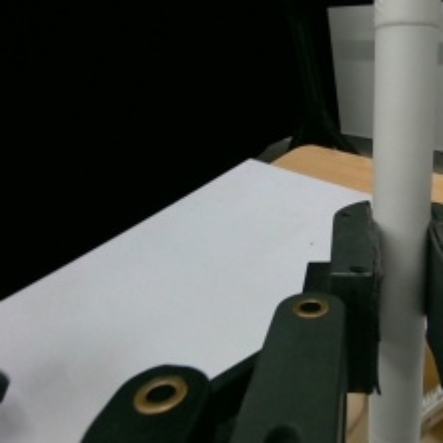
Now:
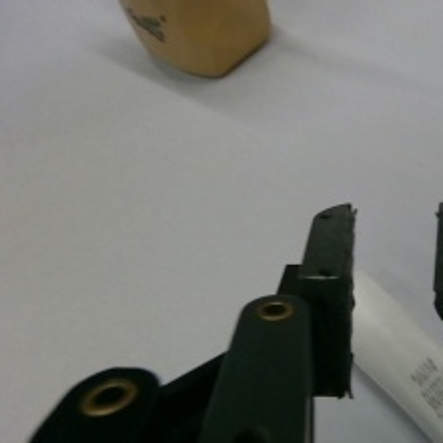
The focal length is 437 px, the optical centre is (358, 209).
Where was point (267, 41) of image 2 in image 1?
out of view
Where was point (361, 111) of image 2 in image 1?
out of view
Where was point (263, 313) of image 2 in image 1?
on the gripper
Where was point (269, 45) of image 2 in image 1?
out of view
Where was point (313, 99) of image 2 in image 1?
out of view
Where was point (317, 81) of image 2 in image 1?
out of view
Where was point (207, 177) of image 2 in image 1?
out of view
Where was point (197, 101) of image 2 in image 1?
out of view
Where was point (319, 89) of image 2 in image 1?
out of view
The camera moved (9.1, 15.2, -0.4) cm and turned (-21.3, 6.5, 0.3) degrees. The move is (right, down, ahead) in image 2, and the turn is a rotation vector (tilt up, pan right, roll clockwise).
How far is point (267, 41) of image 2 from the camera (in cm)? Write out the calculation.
In image 1: out of view, so can't triangulate
Estimated depth ~ 26.9 cm
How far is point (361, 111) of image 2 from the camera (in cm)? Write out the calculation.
In image 1: out of view, so can't triangulate
Estimated depth ~ 22.5 cm
